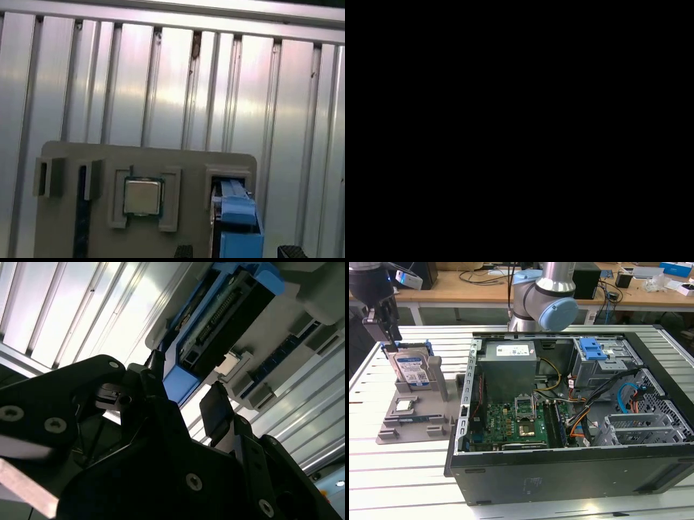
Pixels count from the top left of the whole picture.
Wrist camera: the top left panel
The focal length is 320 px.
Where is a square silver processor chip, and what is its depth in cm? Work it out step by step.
Pixel: (142, 197)
Edges: (142, 216), (144, 178)
Apparent size = √((144 - 142)² + (216 - 178)²) = 38 px
Actual size ≈ 3.4 cm
Distance = focal length × actual size / apparent size = 320 × 3.4 / 38 = 28.6 cm
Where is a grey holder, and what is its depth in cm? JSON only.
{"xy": [154, 167], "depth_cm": 30.3}
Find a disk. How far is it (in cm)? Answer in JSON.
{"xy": [235, 215], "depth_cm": 15.1}
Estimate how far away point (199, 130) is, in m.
0.313
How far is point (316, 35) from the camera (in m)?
0.316
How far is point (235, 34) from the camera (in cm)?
31.8
